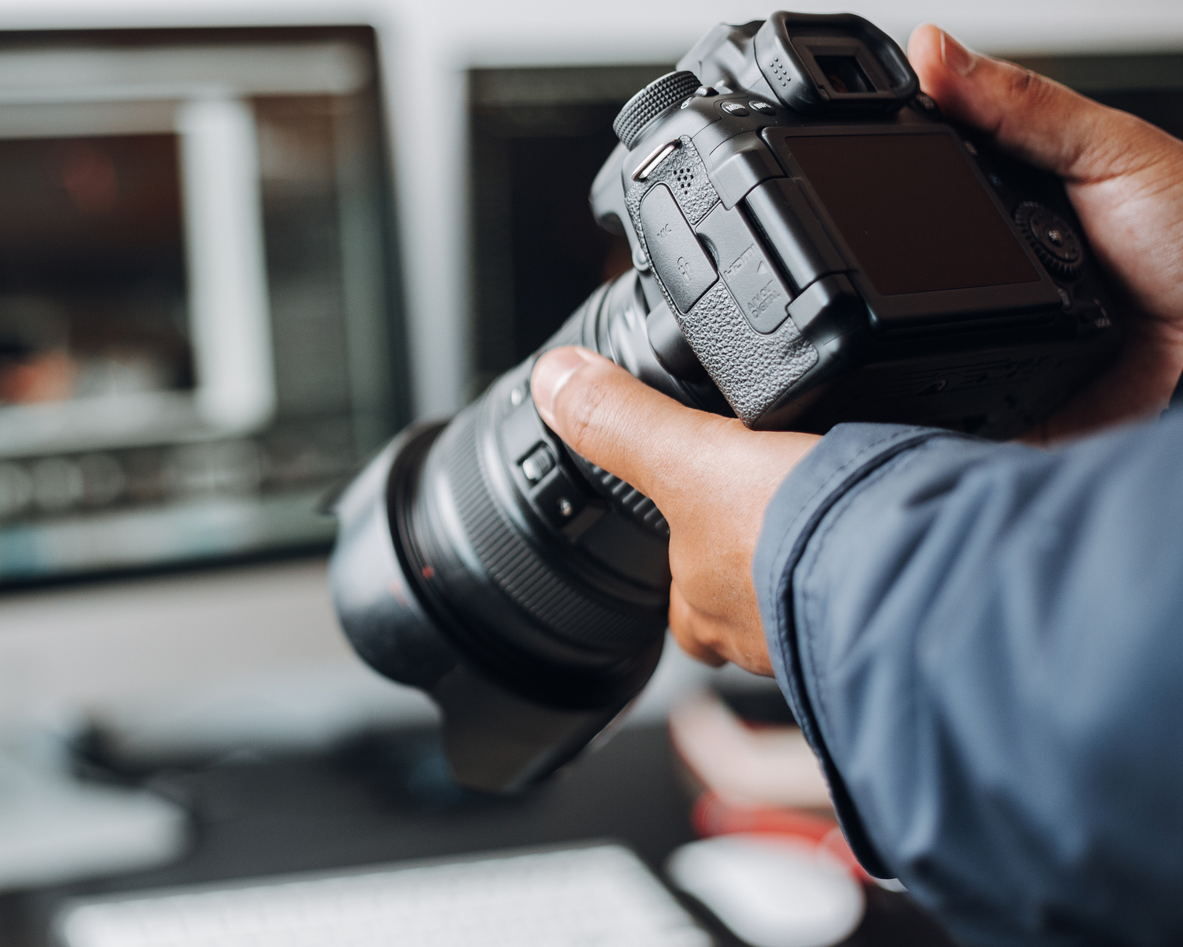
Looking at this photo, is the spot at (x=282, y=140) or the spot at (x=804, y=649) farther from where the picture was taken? spot at (x=282, y=140)
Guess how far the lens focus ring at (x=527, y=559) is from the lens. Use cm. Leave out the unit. 43.9
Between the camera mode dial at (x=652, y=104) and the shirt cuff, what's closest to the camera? shirt cuff
